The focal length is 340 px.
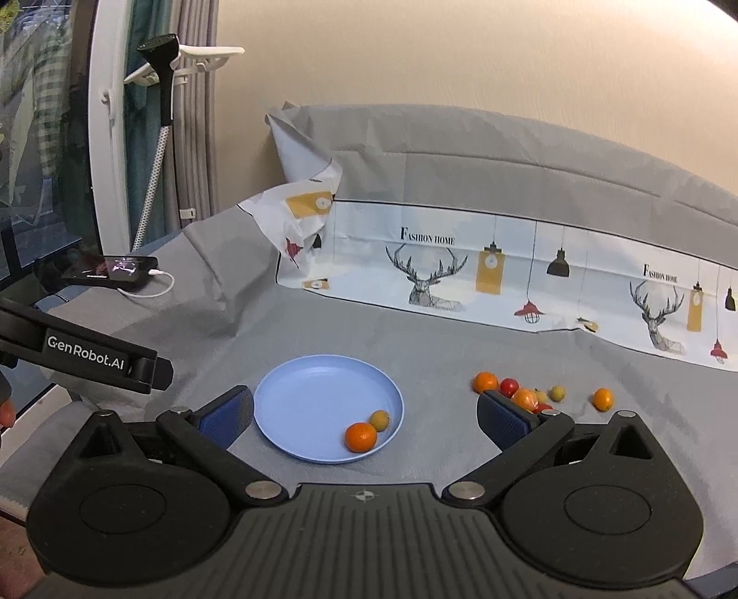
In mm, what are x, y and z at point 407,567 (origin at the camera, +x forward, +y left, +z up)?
(39, -6, -37)

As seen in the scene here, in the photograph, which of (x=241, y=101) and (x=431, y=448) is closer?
(x=431, y=448)

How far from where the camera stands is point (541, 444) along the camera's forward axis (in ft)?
0.23

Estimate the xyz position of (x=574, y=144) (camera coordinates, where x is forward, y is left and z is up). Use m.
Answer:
(0.623, -0.481, 0.380)

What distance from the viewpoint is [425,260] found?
79.5 cm

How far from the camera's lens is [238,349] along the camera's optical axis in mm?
552

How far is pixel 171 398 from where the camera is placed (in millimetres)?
415

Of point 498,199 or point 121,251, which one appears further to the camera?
point 121,251

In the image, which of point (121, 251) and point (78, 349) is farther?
point (121, 251)

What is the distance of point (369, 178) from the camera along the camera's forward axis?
0.77m

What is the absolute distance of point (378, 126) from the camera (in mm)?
738

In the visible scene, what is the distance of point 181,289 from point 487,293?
62.8cm

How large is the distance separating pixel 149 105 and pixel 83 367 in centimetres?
102.3

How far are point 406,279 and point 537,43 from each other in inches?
29.42

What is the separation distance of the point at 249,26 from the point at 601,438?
129.9cm

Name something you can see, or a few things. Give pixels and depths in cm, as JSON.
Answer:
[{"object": "light blue plate", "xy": [304, 396], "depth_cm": 46.2}, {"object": "small yellow-green fruit", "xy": [379, 419], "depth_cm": 41.9}, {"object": "orange mandarin", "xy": [361, 436], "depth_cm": 38.3}]

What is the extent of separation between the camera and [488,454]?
391mm

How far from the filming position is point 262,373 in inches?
19.92
